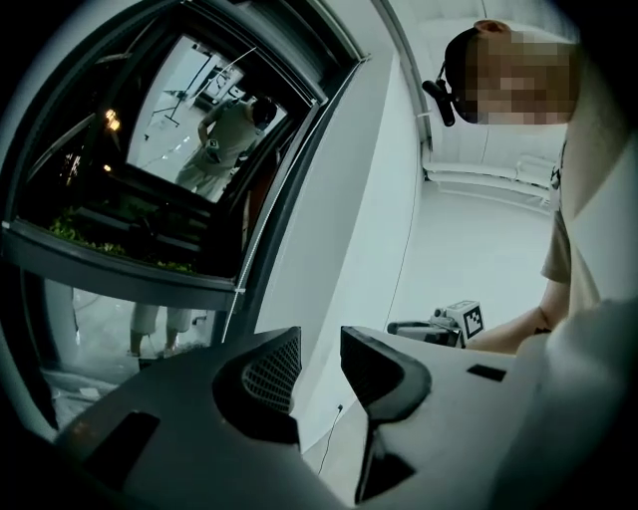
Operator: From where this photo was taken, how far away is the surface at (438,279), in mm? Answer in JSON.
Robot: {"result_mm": 1322}
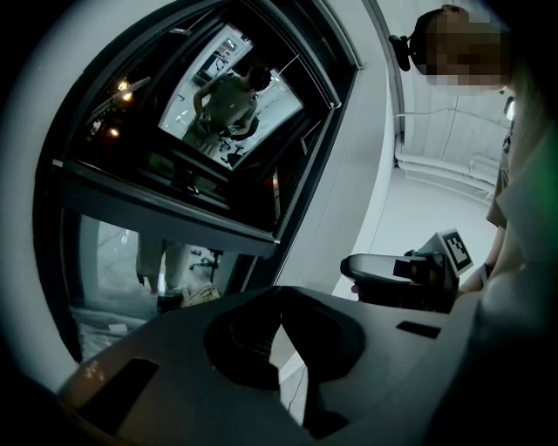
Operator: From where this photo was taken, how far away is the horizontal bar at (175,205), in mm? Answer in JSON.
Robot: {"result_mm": 263}
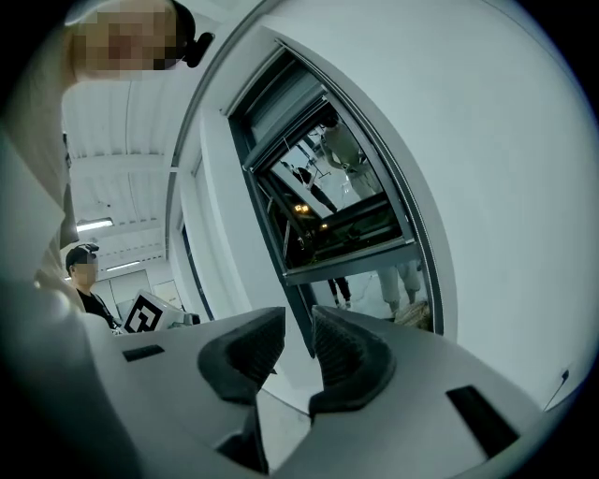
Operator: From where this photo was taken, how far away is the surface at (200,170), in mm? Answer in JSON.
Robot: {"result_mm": 1342}
